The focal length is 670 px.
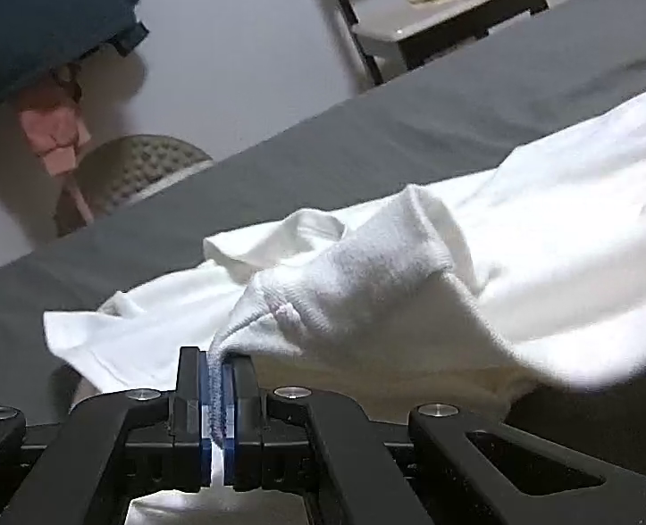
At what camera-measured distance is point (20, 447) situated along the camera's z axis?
0.086 m

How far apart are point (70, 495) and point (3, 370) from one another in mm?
490

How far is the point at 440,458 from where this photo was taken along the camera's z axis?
88 mm

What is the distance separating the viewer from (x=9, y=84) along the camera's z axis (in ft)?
4.355

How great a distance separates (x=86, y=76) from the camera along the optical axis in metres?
1.778

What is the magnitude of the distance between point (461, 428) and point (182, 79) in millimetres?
1878

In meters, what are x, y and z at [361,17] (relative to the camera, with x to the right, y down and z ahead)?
(0.127, -0.698, 1.861)

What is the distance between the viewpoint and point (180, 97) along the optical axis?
1861 millimetres

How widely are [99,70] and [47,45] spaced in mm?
442

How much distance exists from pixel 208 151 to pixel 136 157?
217 millimetres

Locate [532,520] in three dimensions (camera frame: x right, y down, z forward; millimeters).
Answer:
(25, 30, 73)

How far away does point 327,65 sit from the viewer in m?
1.918

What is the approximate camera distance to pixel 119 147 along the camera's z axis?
182.5 centimetres

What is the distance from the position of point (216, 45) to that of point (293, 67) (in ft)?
0.758

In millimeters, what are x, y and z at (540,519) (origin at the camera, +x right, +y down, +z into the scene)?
(26, 30, 73)

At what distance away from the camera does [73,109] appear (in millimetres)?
1516

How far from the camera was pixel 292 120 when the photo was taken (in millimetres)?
1948
